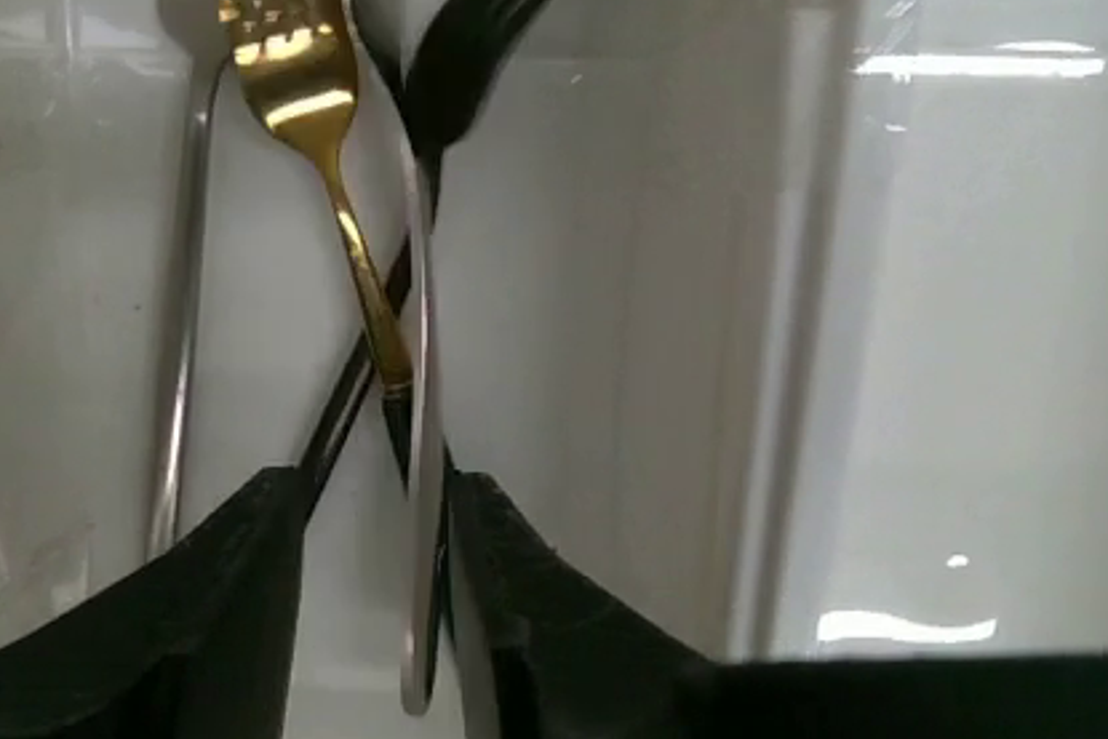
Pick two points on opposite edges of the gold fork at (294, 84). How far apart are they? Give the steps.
Actual span ≈ 2.2 cm
Edges: (246, 96), (356, 71)
Span in pixels = √((356 - 246)² + (96 - 71)²) = 113 px
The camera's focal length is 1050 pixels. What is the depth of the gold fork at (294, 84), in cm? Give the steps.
Depth = focal length · actual span / span in pixels = 1050 · 2.2 / 113 = 20.4 cm
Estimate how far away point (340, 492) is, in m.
0.236
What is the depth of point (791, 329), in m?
0.133
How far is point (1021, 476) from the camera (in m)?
0.226
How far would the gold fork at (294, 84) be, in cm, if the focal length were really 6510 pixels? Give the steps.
Depth = focal length · actual span / span in pixels = 6510 · 2.2 / 113 = 126.7 cm
